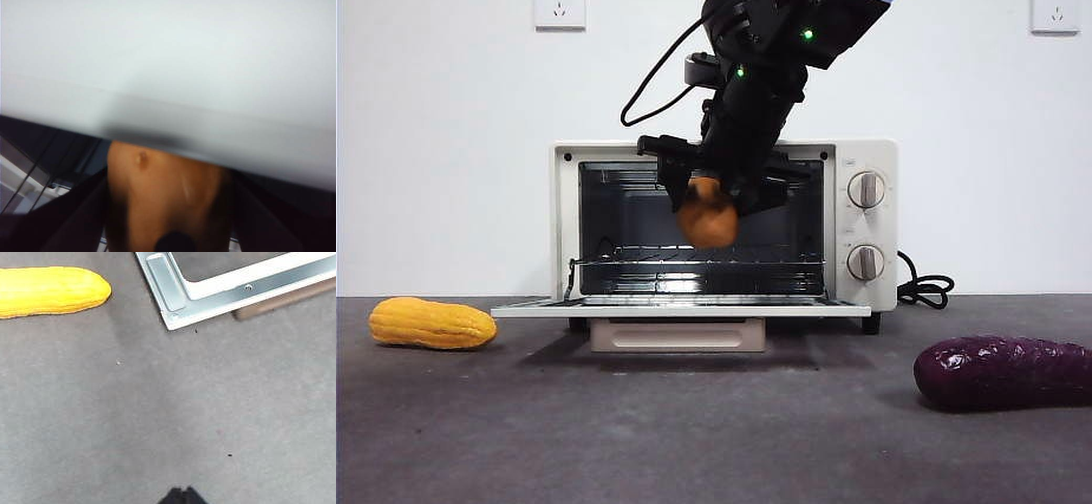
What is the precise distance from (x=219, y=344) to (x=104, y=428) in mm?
141

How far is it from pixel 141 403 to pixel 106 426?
0.130ft

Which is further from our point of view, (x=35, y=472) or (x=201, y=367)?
(x=201, y=367)

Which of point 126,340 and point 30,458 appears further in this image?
point 126,340

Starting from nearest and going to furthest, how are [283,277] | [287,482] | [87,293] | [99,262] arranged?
[287,482]
[283,277]
[87,293]
[99,262]

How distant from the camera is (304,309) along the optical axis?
0.489 m

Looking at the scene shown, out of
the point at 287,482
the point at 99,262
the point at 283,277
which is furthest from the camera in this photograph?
the point at 99,262

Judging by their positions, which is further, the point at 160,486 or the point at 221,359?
the point at 221,359

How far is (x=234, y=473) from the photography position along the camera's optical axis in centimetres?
41.5

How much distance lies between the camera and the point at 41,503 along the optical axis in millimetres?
411

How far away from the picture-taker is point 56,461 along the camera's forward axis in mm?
428

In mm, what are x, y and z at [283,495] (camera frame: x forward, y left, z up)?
(405, -101, -103)

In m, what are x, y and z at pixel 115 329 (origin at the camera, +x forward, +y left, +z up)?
(0.487, 0.053, 0.050)

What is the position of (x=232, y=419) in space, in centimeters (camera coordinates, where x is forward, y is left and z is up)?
(43.8, -6.1, -3.9)

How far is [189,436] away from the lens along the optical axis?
43.3 centimetres

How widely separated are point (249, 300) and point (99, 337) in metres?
0.155

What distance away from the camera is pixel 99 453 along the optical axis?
429mm

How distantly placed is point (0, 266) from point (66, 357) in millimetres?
139

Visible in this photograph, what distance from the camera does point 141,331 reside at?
1.591 feet

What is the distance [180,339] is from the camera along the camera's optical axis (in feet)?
1.571

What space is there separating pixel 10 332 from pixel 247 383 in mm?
246

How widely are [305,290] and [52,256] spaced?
275 mm

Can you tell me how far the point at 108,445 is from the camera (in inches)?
17.03
